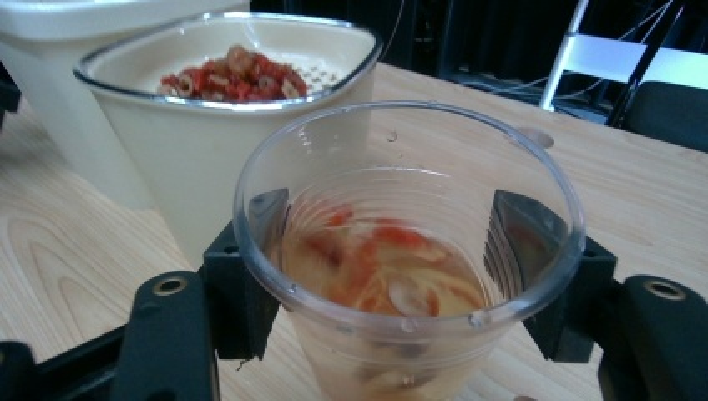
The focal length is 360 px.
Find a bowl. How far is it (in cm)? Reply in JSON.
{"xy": [191, 137], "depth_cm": 15.8}
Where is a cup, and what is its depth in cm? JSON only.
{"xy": [409, 228], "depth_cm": 14.5}
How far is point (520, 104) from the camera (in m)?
0.461
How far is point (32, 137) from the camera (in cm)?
36.7
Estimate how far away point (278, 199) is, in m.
0.099
